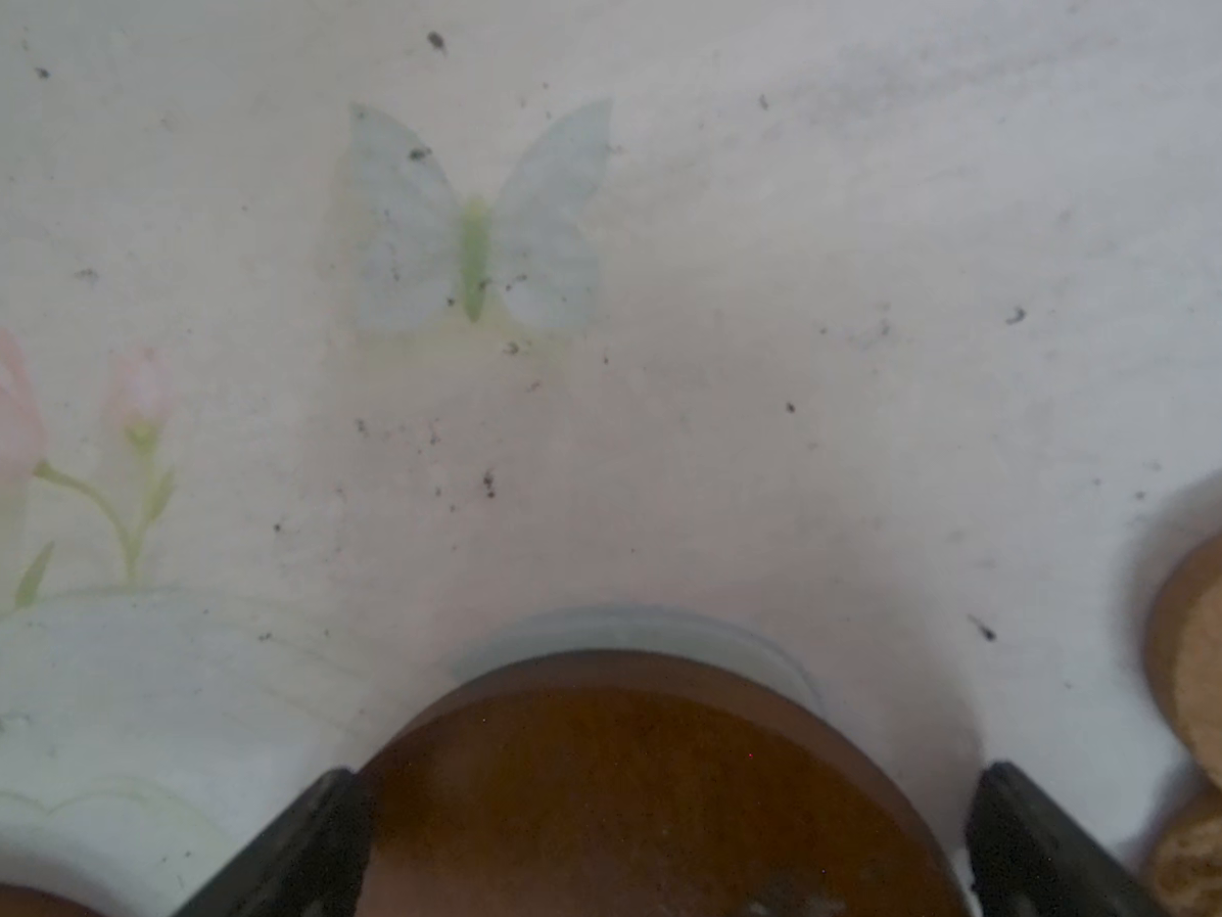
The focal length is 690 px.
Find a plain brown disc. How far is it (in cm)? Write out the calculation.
Position in the image: (658, 873)
Opposite edges: (373, 854), (939, 854)
Size in pixels = 939 - 373 = 566 px
Real size ~ 7.4 cm
Distance = focal length * real size / size in pixels = 690 * 7.4 / 566 = 9.0 cm
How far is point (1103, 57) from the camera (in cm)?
8.9
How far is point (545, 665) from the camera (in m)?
0.100
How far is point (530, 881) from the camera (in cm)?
9.0
